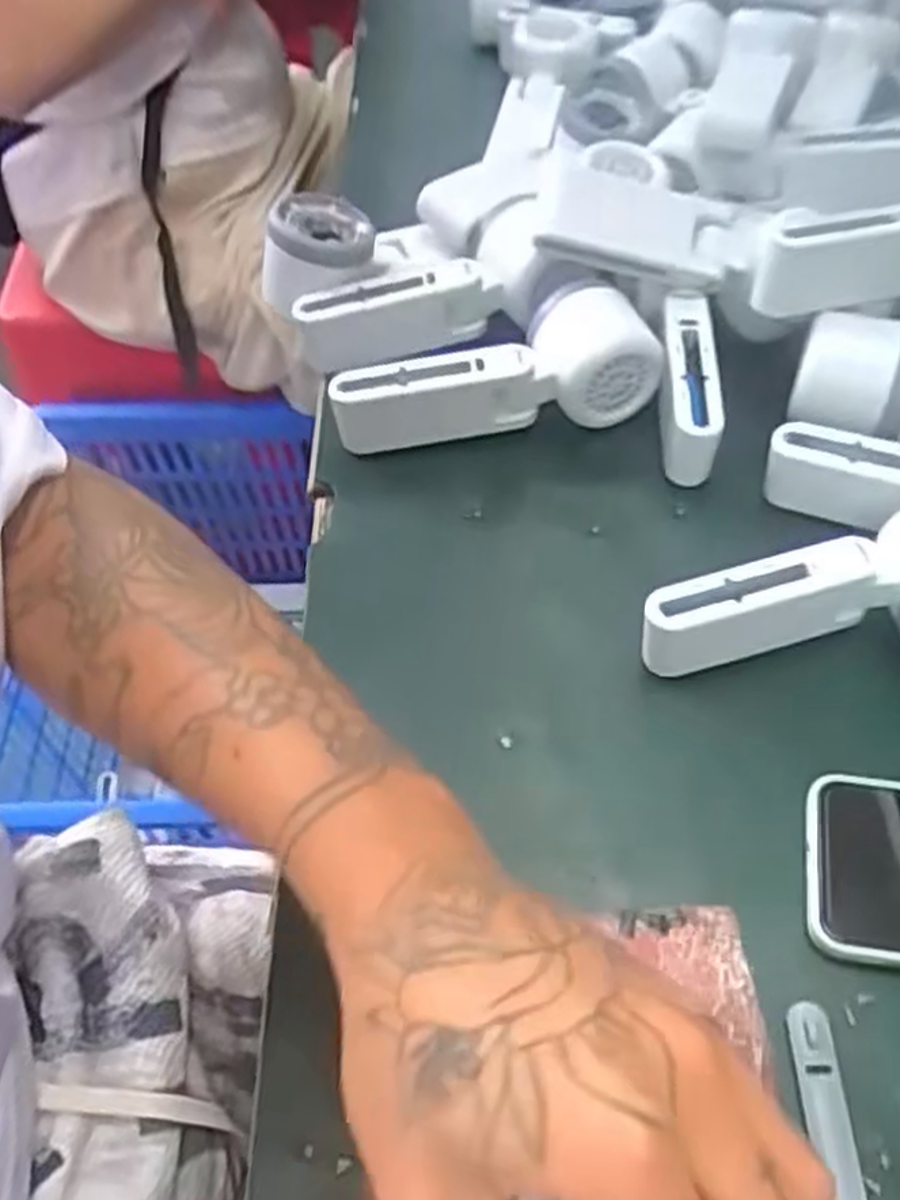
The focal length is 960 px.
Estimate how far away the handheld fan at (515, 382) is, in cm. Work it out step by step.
Endpoints: (344, 448), (656, 337)
Real size ≈ 16.9 cm
Size in pixels = √((656 − 344)² + (448 − 337)²) = 331 px
Depth = focal length × real size ÷ size in pixels = 960 × 16.9 ÷ 331 = 49.0 cm
